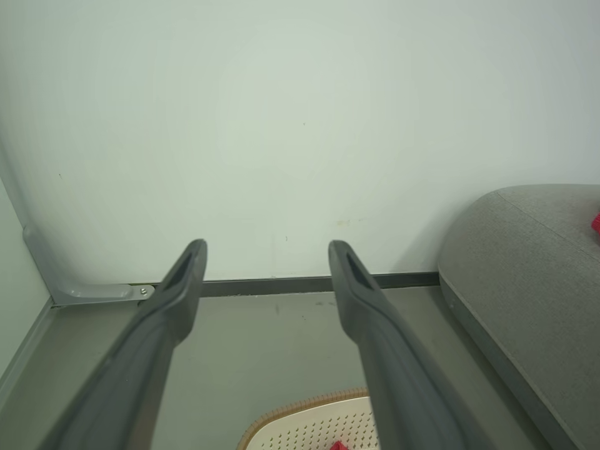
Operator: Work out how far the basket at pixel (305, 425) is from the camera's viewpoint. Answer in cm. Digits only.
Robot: 40.1
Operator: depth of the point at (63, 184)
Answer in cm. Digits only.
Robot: 51.4
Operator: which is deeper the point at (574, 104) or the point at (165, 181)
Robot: point at (574, 104)
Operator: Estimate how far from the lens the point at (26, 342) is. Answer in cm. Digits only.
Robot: 47.3
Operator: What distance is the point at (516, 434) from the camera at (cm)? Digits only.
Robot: 54.0
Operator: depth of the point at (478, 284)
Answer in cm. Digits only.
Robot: 62.1
